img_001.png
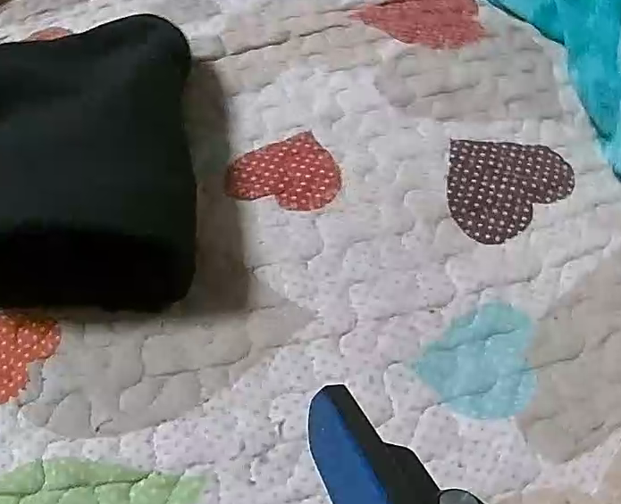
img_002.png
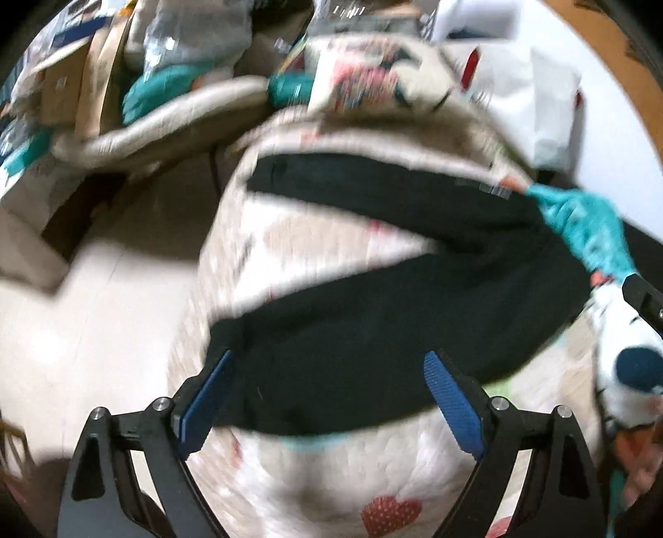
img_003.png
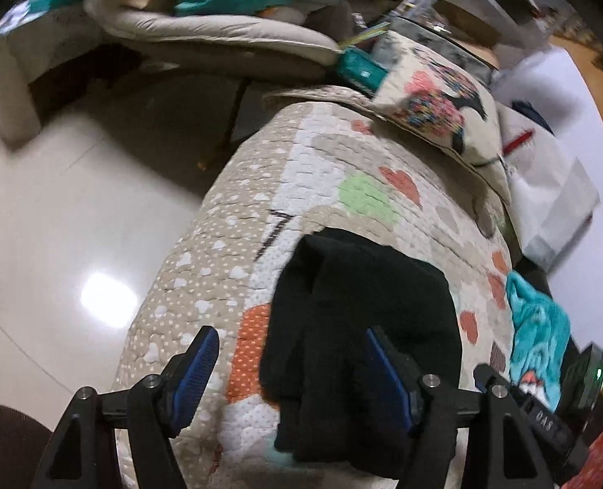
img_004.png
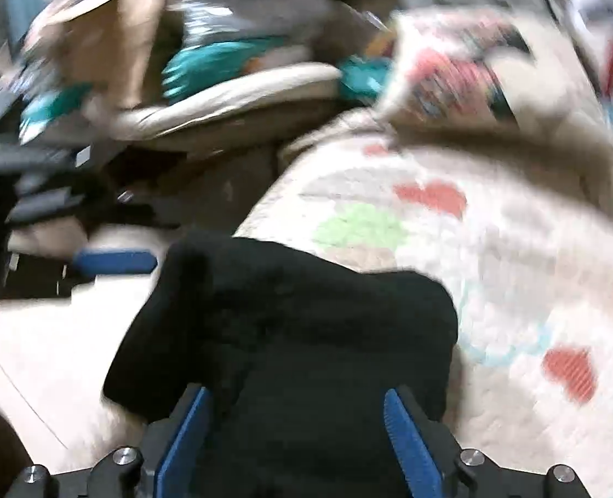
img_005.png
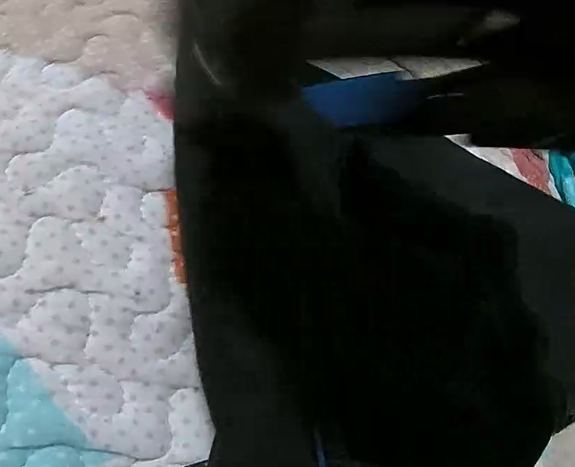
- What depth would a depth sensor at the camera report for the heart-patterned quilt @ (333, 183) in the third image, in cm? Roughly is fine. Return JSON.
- {"estimate_cm": 30}
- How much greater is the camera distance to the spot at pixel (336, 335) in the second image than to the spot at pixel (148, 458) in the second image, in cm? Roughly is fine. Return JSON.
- {"estimate_cm": 17}
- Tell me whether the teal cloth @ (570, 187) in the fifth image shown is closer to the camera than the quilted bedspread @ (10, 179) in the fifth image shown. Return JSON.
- {"estimate": false}
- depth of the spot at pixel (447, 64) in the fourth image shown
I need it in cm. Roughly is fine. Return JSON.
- {"estimate_cm": 40}
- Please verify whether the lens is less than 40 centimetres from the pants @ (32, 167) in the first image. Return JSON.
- {"estimate": true}
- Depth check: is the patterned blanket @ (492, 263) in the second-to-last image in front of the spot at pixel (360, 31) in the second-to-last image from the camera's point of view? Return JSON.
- {"estimate": true}
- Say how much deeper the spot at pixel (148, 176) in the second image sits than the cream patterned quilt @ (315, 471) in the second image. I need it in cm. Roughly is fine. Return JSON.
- {"estimate_cm": 80}
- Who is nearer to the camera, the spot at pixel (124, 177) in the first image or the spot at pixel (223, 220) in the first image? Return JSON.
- {"estimate": "spot at pixel (124, 177) in the first image"}
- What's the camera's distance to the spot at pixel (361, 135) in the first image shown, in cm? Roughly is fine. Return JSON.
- {"estimate_cm": 31}
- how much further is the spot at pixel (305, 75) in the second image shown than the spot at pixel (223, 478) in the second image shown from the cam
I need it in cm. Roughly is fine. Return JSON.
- {"estimate_cm": 35}
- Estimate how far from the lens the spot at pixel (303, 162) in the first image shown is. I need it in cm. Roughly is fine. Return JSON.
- {"estimate_cm": 30}
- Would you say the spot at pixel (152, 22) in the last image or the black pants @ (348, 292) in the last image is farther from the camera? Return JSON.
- {"estimate": "spot at pixel (152, 22) in the last image"}
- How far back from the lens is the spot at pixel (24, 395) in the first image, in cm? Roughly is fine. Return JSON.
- {"estimate_cm": 21}
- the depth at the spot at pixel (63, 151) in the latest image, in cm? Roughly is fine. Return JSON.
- {"estimate_cm": 13}
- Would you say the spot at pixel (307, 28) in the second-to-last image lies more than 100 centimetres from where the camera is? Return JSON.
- {"estimate": false}
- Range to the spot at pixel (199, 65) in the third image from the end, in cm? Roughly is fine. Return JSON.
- {"estimate_cm": 38}
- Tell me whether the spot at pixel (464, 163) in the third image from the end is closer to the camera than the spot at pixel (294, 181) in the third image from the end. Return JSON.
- {"estimate": false}
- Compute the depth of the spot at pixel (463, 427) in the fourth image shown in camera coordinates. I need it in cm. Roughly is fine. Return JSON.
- {"estimate_cm": 19}
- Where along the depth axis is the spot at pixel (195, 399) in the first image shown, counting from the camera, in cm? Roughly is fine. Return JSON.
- {"estimate_cm": 22}
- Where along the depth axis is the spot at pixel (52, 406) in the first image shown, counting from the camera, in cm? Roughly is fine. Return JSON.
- {"estimate_cm": 21}
